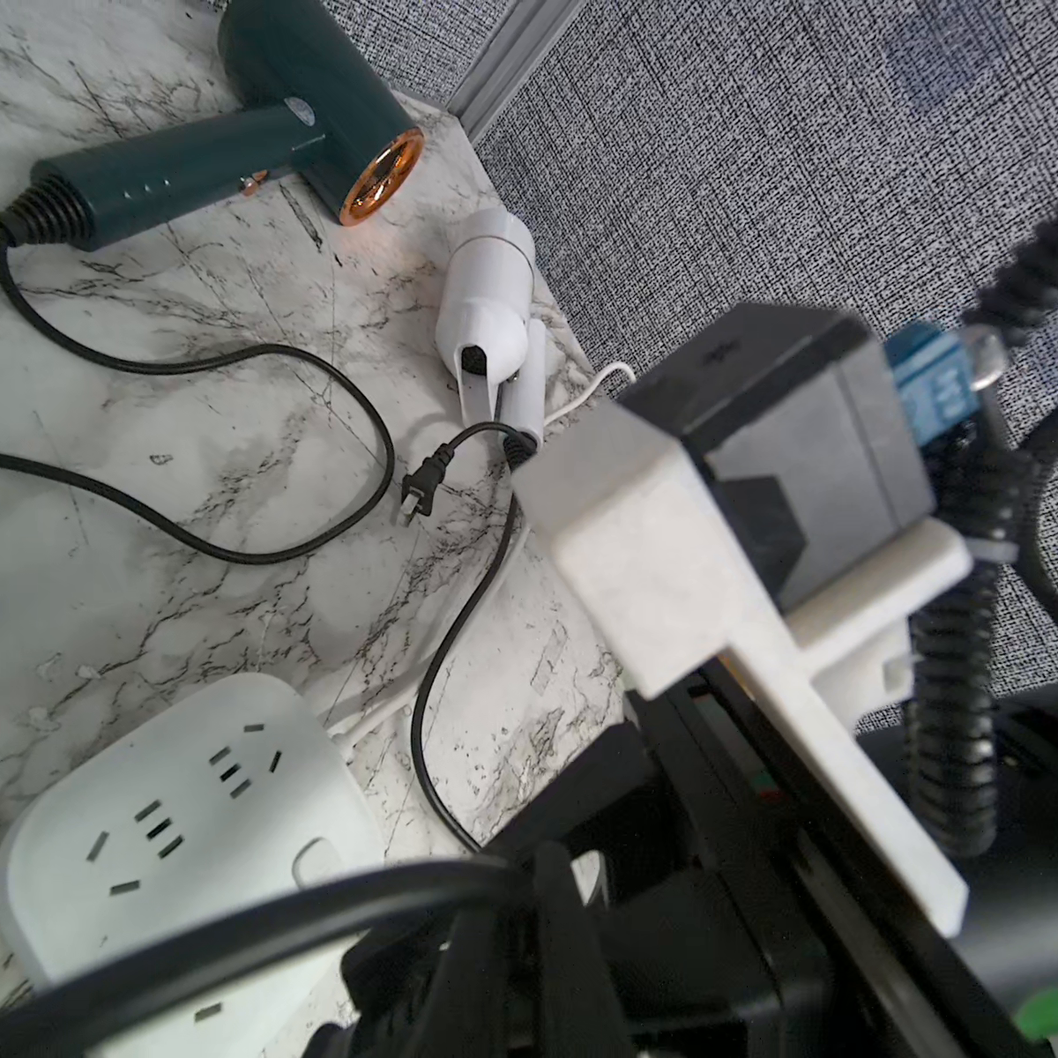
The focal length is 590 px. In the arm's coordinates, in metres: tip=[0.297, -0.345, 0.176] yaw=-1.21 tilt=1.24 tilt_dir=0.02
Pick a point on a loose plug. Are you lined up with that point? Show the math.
Loose plug: at (421, 481)
Going straight down, the gripper lands at: (190, 930)
Gap right in the image ≈ 0.061 m
Gap up in the image ≈ 0.197 m
Image right, in the arm's axes = (cos(yaw), sin(yaw)) = (cos(-1.21), sin(-1.21)) = (0.353, -0.936)
Image up, in the arm's axes = (-sin(yaw), cos(yaw)) = (0.936, 0.353)
Move = gap right · image right + gap up · image up = 0.061 · (0.353, -0.936) + 0.197 · (0.936, 0.353) = (0.206, 0.012) m
Goal = tip + move = (0.297, -0.345) + (0.206, 0.012) = (0.503, -0.333) m
Length of the move = √(0.206² + 0.012²) = 0.206 m
Lined up (within 0.02 m)? 0.206 ≥ 0.02, so no
